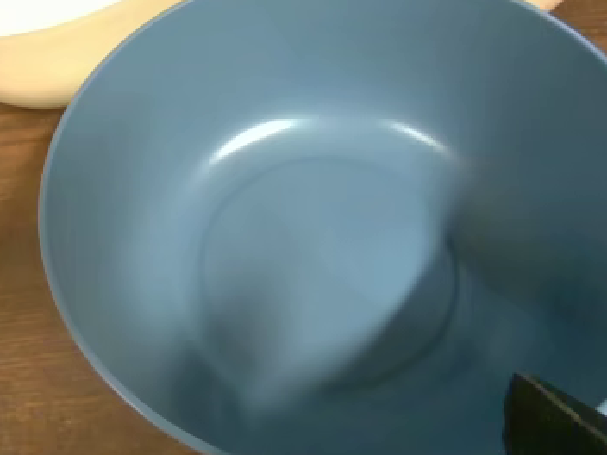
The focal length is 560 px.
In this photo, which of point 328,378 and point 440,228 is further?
point 440,228

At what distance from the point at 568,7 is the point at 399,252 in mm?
158

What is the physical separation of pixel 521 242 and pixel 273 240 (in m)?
0.085

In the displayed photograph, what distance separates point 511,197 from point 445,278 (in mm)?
36

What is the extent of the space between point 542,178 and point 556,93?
0.089ft

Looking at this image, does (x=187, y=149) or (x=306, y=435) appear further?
(x=187, y=149)

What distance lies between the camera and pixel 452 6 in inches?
7.72

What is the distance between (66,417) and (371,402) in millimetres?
102

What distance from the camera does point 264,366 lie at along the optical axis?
19.4 centimetres

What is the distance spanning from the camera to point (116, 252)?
18.1 centimetres

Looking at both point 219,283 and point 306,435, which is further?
point 219,283

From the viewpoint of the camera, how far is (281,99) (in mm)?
227

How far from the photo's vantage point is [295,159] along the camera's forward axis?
0.238m

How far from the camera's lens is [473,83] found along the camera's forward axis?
0.679 ft

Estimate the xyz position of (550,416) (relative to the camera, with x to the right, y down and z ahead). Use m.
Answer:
(0.034, 0.026, 0.087)

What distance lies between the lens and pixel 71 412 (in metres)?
0.184

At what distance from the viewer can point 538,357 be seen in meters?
0.179

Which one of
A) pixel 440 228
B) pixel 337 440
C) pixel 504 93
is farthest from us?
pixel 440 228

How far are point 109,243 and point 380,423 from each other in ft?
0.336

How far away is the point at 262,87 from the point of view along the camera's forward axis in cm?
22.0

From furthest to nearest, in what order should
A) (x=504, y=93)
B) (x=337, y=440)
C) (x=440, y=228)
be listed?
(x=440, y=228) > (x=504, y=93) > (x=337, y=440)

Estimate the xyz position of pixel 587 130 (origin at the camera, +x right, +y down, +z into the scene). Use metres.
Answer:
(0.082, -0.029, 0.179)

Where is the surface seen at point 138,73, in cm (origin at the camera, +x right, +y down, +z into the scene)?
(-5.7, -5.4, 18.6)
